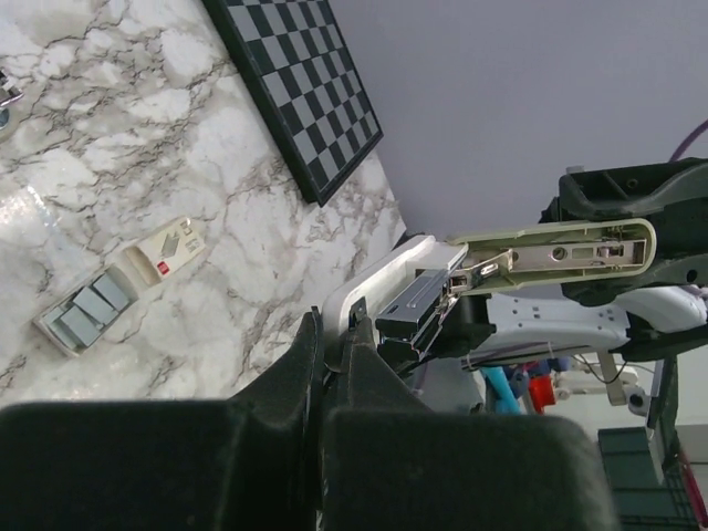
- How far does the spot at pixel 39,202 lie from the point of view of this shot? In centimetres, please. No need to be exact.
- around 26 cm
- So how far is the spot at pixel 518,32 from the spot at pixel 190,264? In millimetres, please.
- around 626 mm
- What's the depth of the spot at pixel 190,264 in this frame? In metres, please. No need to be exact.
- around 0.35 m
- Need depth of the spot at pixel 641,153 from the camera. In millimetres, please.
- around 691 mm
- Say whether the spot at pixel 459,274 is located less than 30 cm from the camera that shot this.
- yes
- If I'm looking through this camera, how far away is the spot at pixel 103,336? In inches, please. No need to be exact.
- around 11 in
